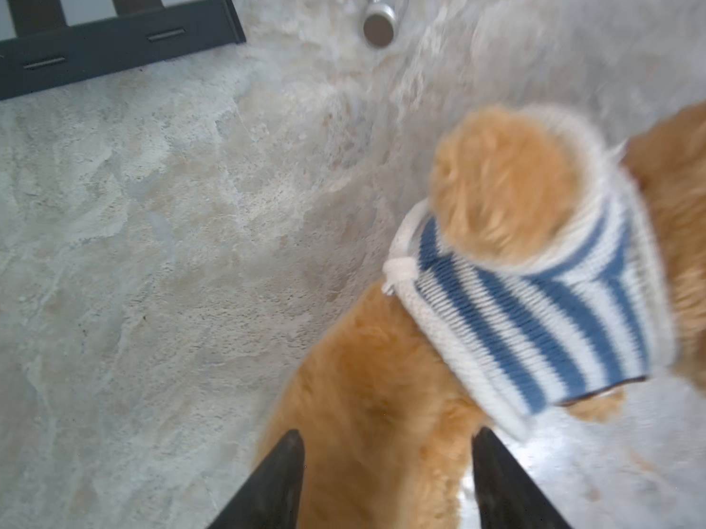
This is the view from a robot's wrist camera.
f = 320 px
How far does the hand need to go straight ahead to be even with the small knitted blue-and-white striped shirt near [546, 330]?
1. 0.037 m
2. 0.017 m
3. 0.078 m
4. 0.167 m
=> 1
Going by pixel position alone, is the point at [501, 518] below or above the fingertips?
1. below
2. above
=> 1
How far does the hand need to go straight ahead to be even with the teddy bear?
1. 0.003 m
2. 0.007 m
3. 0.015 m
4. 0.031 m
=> 4
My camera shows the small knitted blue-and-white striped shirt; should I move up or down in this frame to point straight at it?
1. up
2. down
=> 1
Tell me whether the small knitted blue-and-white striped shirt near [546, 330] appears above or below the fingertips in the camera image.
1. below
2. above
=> 2
